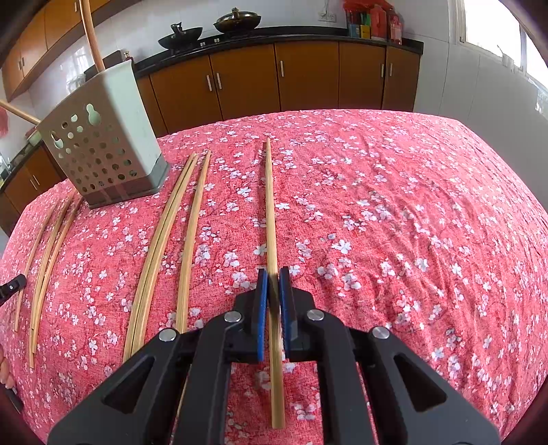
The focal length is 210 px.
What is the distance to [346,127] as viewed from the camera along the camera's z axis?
0.268m

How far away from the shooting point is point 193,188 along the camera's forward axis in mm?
203

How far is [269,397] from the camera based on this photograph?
85 millimetres

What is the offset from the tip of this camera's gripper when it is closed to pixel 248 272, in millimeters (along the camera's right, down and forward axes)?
(-18, -3, 8)

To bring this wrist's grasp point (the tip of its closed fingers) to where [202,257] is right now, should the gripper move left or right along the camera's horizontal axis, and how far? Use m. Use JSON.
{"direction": "left", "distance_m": 0.053}

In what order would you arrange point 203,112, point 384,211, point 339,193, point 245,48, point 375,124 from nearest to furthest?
point 384,211
point 339,193
point 375,124
point 245,48
point 203,112

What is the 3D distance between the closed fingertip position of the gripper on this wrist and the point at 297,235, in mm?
40

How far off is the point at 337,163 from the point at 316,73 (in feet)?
4.203

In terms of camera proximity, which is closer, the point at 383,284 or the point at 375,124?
the point at 383,284

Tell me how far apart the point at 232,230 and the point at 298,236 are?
0.051 meters

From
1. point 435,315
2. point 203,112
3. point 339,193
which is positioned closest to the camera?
point 435,315

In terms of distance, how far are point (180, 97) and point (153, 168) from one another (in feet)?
3.920

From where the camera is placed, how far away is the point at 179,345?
0.064m

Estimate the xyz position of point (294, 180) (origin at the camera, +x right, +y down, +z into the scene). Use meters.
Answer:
(0.019, -0.039, 0.196)

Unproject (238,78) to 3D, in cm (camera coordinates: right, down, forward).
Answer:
(-21.2, -86.7, 105.4)

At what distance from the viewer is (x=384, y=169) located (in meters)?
0.200

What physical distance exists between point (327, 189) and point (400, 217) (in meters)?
0.070

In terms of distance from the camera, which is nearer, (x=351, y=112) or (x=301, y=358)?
(x=301, y=358)

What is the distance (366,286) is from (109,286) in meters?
0.200

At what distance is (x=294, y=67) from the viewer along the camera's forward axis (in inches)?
41.45

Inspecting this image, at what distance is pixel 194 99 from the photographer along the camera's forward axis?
3.567 ft

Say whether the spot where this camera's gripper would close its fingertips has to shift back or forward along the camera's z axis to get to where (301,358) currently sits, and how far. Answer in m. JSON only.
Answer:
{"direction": "back", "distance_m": 0.062}

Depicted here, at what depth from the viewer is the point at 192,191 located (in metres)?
0.201

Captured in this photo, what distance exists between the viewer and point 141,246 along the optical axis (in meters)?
0.159

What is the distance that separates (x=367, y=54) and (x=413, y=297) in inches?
62.35

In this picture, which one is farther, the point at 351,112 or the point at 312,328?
the point at 351,112

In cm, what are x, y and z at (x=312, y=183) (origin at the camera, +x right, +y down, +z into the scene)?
(3.6, -3.6, 19.1)
